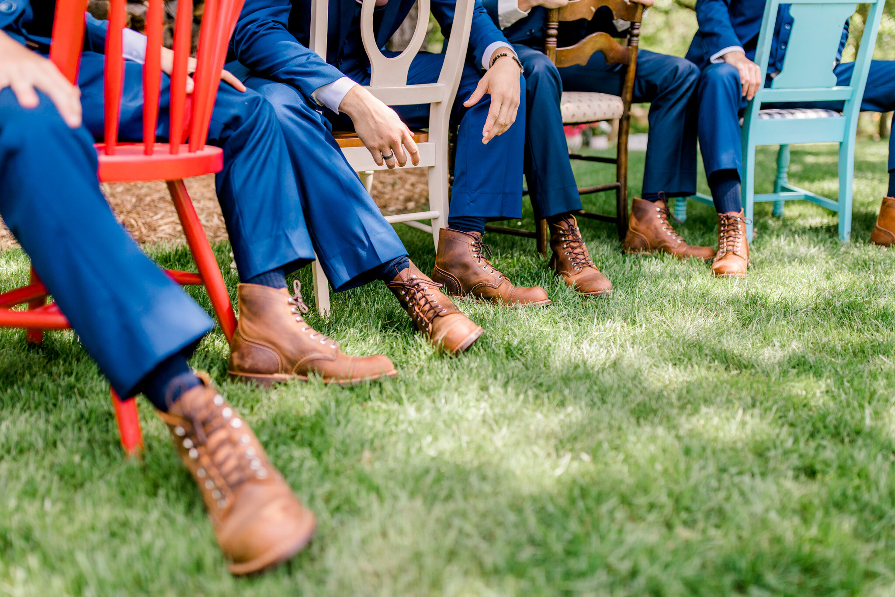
depth order the dark navy sock at x=168, y=381 vs the navy suit trousers at x=243, y=172 - farther: the navy suit trousers
the boot sole at x=302, y=378 depth: 5.5 ft
pixel x=747, y=422 camera depth: 5.1 ft
measured depth of the brown leather boot at x=237, y=483: 4.2 ft
larger camera distance pixel x=373, y=436 or pixel x=564, y=223: pixel x=564, y=223
the dark navy sock at x=168, y=381–the red chair leg at x=203, y=257 distance: 1.3 ft
